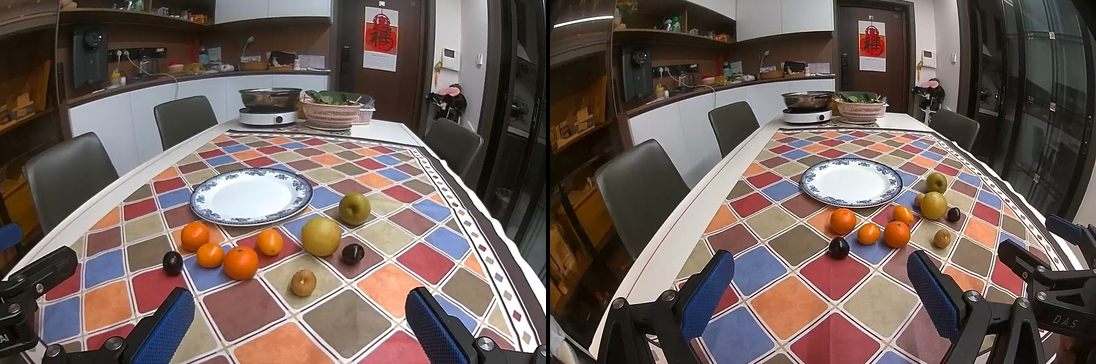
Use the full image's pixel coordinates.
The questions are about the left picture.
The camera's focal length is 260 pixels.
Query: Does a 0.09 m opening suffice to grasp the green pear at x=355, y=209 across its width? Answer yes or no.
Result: Yes
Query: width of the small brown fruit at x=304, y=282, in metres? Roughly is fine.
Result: 0.03 m
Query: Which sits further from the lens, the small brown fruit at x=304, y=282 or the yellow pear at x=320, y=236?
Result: The yellow pear
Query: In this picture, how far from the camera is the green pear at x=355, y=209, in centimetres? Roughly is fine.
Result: 37 cm
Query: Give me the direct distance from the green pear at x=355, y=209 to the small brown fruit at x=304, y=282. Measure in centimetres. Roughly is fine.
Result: 16 cm
